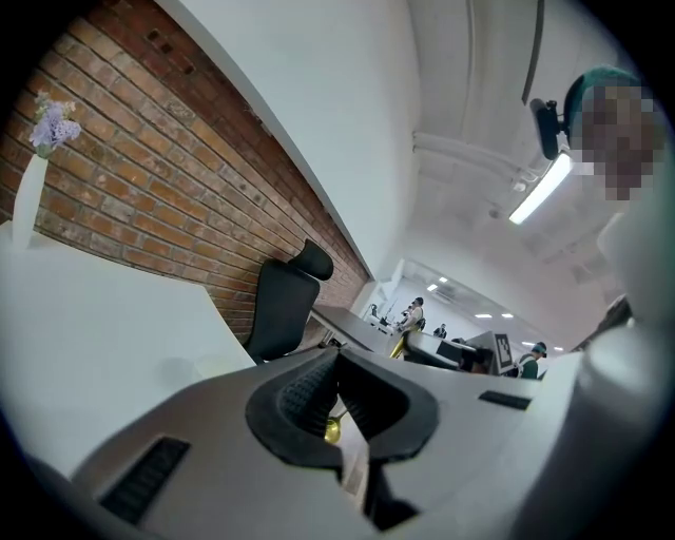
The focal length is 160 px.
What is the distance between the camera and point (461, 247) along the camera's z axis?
2639 millimetres

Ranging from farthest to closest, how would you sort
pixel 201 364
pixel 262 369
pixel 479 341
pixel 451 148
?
1. pixel 451 148
2. pixel 201 364
3. pixel 479 341
4. pixel 262 369

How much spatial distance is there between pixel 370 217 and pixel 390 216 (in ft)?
2.185

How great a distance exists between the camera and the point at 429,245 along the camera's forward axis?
2855 mm

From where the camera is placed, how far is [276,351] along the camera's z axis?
884 mm

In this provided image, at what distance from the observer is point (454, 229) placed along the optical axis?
2732 mm

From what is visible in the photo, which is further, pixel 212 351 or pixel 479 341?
pixel 212 351

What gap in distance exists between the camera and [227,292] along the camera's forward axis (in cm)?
71.7

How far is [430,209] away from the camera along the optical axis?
2.848m

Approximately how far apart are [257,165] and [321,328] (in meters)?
2.059

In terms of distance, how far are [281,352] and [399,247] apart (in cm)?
279.2

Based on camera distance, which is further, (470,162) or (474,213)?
(474,213)

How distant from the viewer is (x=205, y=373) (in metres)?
0.263

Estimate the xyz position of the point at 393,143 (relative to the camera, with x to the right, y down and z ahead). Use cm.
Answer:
(48.6, -107.3, 110.9)

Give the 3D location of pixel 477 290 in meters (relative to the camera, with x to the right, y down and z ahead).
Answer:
(2.610, 0.388, 2.395)

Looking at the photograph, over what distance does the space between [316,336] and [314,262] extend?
164.4 centimetres

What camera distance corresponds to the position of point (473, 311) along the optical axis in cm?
421.1
